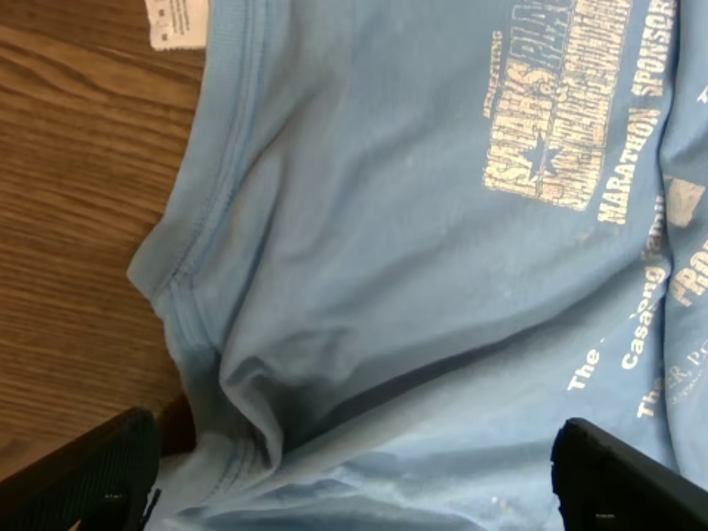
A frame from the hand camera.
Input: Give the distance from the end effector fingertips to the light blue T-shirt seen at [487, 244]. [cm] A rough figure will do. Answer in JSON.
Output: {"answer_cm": 13}
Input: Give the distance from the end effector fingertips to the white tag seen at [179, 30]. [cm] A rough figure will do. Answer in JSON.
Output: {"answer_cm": 16}
